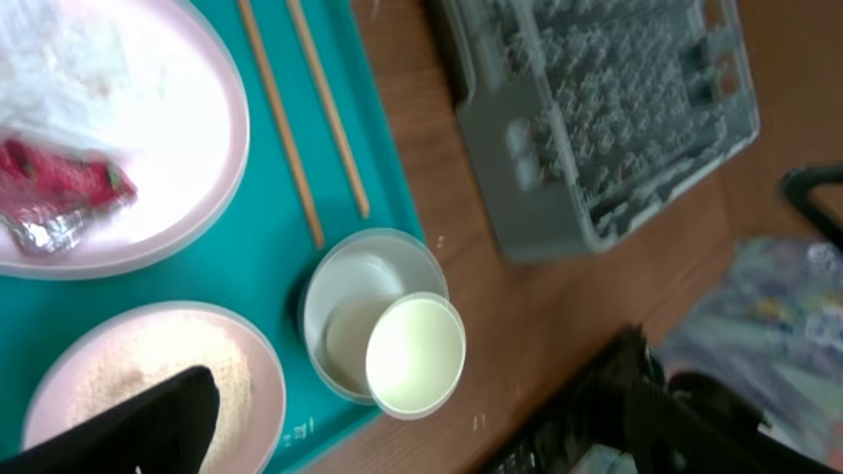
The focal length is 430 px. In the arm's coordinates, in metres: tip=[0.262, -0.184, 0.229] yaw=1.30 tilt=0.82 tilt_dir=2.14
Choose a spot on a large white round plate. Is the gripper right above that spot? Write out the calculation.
Large white round plate: at (186, 170)
Spot straight below the gripper: (228, 324)
Gap right in the image: about -0.026 m
Gap up in the image: about 0.098 m
Image right, in the arm's axes = (cos(yaw), sin(yaw)) = (cos(1.30), sin(1.30)) = (0.267, 0.964)
Image up, in the arm's axes = (-sin(yaw), cos(yaw)) = (-0.964, 0.267)
Move = gap right * image right + gap up * image up = -0.026 * (0.267, 0.964) + 0.098 * (-0.964, 0.267) = (-0.101, 0.001) m
Target = tip + move = (0.262, -0.184) + (-0.101, 0.001) = (0.161, -0.183) m
Length of the move = sqrt((-0.101)^2 + 0.001^2) = 0.101 m
Lined up (within 0.02 m)? 0.101 >= 0.02, so no
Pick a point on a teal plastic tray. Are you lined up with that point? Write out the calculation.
Teal plastic tray: at (239, 270)
Spot straight below the gripper: (228, 324)
Gap right in the image: about 0.012 m
Gap up in the image: about 0.033 m
Image right, in the arm's axes = (cos(yaw), sin(yaw)) = (cos(1.30), sin(1.30)) = (0.267, 0.964)
Image up, in the arm's axes = (-sin(yaw), cos(yaw)) = (-0.964, 0.267)
Move = gap right * image right + gap up * image up = 0.012 * (0.267, 0.964) + 0.033 * (-0.964, 0.267) = (-0.029, 0.020) m
Target = tip + move = (0.262, -0.184) + (-0.029, 0.020) = (0.233, -0.164) m
Length of the move = sqrt((-0.029)^2 + 0.020^2) = 0.035 m
Lined up (within 0.02 m)? 0.035 >= 0.02, so no
